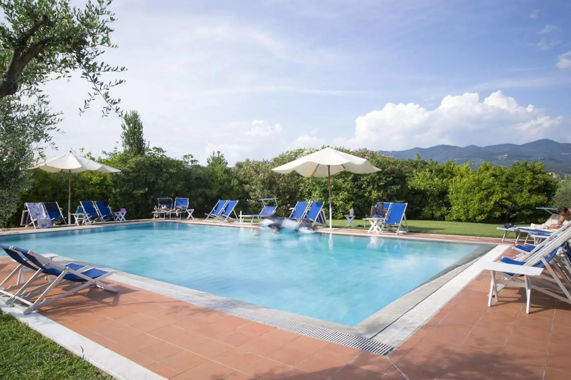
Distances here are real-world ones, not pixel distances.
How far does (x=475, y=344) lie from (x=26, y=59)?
437 cm

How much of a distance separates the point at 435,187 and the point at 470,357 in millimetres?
14352

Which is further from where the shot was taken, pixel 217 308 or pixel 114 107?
pixel 217 308

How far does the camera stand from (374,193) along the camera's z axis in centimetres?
1662

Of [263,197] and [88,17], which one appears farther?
[263,197]

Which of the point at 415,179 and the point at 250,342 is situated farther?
the point at 415,179

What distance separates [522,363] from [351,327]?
146 centimetres

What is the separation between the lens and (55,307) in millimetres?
4461

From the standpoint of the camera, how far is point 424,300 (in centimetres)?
499

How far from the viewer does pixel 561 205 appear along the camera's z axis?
598 inches

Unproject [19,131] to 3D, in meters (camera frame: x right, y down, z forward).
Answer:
(-3.42, -0.75, 4.79)

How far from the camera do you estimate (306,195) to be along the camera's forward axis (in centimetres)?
1745

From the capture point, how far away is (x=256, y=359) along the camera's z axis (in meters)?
3.16

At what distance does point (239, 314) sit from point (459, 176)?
14.4m

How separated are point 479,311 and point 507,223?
27.9ft

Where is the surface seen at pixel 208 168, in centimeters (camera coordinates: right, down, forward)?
(-385, -105, 1913)

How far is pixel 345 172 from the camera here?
1646cm

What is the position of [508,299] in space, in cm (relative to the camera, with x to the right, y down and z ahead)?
(271, 135, 499)

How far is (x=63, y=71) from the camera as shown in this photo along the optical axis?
12.1 feet

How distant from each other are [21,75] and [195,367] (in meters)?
3.31

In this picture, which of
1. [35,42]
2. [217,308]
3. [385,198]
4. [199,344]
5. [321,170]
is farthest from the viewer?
[385,198]

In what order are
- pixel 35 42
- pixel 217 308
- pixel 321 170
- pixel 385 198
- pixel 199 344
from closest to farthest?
pixel 35 42 → pixel 199 344 → pixel 217 308 → pixel 321 170 → pixel 385 198

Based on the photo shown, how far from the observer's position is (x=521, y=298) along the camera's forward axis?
5046mm
